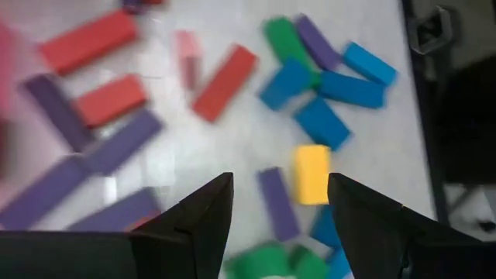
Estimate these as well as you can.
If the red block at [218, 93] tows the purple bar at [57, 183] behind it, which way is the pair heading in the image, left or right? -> right
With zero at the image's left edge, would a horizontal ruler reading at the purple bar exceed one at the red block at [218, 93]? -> no
